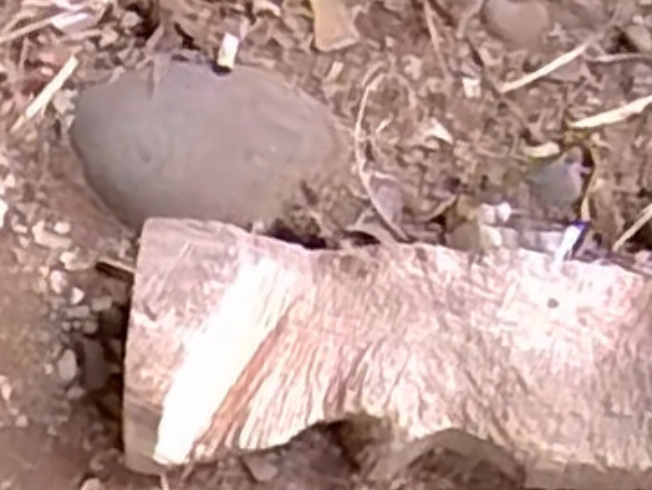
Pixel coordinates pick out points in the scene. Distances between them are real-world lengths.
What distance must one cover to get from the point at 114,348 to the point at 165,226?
0.231ft

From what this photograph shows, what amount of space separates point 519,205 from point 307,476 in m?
0.183

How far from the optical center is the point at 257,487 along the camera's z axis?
0.537 meters

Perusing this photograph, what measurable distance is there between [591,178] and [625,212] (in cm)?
2.6

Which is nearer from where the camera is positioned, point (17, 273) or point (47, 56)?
point (17, 273)

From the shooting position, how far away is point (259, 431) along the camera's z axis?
1.718 ft

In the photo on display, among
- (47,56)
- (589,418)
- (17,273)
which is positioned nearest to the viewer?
(589,418)

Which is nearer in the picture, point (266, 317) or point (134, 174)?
point (266, 317)

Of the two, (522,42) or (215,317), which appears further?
(522,42)

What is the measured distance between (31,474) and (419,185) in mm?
242

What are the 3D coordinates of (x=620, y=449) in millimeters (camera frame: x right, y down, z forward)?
(129, 90, 523)

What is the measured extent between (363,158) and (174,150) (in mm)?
100

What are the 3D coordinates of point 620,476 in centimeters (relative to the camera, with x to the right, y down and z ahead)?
(12.9, 10.1, 52.2)

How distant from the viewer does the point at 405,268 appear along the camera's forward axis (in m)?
0.556

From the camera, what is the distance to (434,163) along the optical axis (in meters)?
0.635

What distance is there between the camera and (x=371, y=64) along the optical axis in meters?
0.669

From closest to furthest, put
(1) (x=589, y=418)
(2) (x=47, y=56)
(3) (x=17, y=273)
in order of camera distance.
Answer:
(1) (x=589, y=418)
(3) (x=17, y=273)
(2) (x=47, y=56)

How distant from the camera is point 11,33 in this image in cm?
67.9

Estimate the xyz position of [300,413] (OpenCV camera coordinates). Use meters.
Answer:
(-0.011, 0.074, 0.526)

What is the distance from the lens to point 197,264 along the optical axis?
53.4cm

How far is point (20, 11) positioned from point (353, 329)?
11.60 inches

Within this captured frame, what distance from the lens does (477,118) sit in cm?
65.4

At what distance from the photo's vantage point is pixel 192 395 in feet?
1.716
